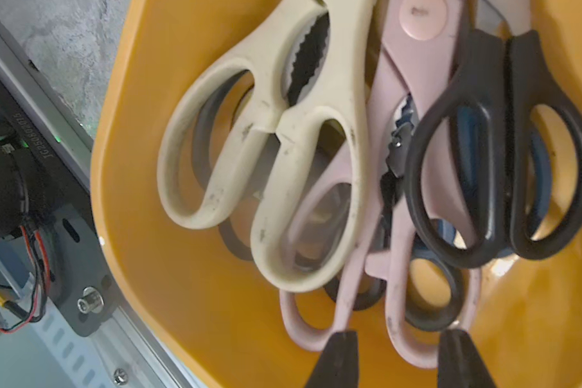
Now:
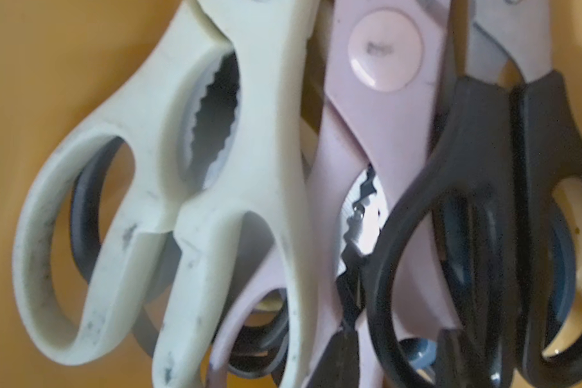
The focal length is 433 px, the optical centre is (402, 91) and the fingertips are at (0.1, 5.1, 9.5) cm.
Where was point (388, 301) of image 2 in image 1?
[419, 177]
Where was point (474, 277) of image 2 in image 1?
[479, 178]
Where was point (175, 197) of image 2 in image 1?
[279, 107]
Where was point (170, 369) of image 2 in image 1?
[264, 230]
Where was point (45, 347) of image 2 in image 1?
[175, 216]
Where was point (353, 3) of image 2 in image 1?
out of view
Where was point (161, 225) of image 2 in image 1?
[269, 125]
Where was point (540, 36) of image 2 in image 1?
[523, 7]
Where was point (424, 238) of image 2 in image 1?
[444, 139]
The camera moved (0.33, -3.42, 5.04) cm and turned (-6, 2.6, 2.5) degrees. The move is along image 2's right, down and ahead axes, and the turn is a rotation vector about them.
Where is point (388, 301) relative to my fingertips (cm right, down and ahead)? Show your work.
Same point in image 1: (419, 177)
Lens distortion: small
Without the rotation = (419, 177) rotated by (6, -2.6, -2.5) degrees = (402, 130)
Shift in y = 130 − 301 = -171 px
Pixels from centre = 130 − 91 = 39 px
Depth = (focal length × move down − pixels from centre × move ahead) / shift = (433 × (-3.42) − 39 × 5.04) / (-171) = (-1480.86 − 196.56) / (-171) = -1677.42 / (-171) = 9.8 cm
Right of the camera ≈ -0.3 cm
Down from the camera ≈ 4.4 cm
Offset = (right, down, depth) − fingertips = (-0.3, 4.4, 9.8) − (0.1, 5.1, 9.5) = (-0.4, -0.7, 0.3) cm
If I closed now, would that point be between the fingertips? maybe
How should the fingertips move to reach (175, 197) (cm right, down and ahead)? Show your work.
Same point in image 1: (279, 107)
Lens distortion: small
Without the rotation = (279, 107) rotated by (6, -2.6, -2.5) degrees = (257, 67)
Shift in y = 67 − 197 = -130 px
Pixels from centre = 67 − 91 = -24 px
Depth = (focal length × move down − pixels from centre × move ahead) / shift = (433 × (-3.42) − (-24) × 5.04) / (-130) = (-1480.86 − (-120.96)) / (-130) = -1359.9 / (-130) = 10.5 cm
Right of the camera ≈ -5.5 cm
Down from the camera ≈ 2.4 cm
Offset = (right, down, depth) − fingertips = (-5.5, 2.4, 10.5) − (0.1, 5.1, 9.5) = (-5.6, -2.7, 1.0) cm
If I closed now, would that point be between the fingertips? no
